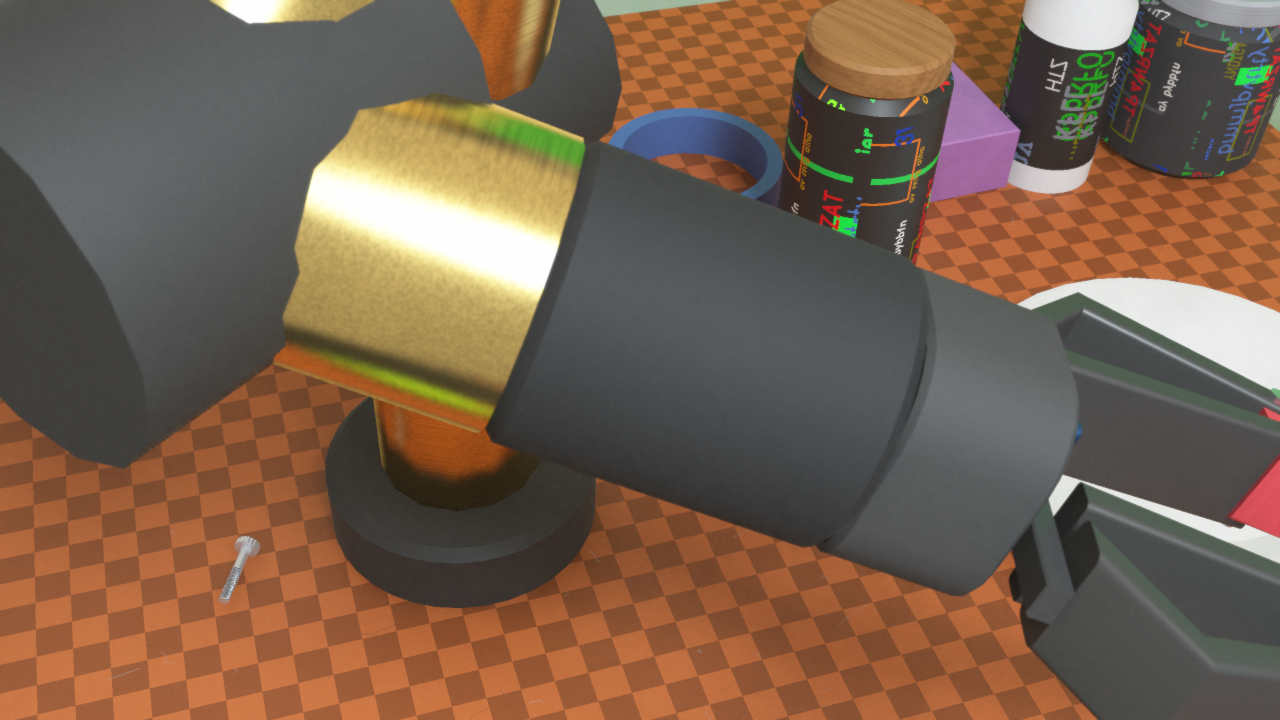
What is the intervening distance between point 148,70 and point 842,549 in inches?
6.25

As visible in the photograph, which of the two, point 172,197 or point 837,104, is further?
point 837,104

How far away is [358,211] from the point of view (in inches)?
9.91

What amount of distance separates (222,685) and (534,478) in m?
0.138

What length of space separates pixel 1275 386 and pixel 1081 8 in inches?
8.01

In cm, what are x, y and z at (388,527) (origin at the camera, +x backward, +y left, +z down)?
(-53.7, 9.4, 6.3)

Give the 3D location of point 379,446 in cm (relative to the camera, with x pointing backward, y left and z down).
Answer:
(-55.3, 10.1, 3.3)

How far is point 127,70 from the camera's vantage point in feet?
0.766

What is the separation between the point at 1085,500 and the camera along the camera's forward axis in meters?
0.277

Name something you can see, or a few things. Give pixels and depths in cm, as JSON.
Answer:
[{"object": "bolt", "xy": [244, 552], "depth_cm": 56.2}]

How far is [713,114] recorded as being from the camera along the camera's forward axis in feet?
2.529

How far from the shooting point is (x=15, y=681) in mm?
523

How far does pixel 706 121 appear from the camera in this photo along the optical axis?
770mm

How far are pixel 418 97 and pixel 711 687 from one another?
0.323 meters

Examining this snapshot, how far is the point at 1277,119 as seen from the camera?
7.446 feet

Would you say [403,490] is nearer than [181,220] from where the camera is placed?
No

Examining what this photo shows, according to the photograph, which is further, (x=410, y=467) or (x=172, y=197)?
(x=410, y=467)

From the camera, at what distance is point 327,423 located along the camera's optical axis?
2.049 feet
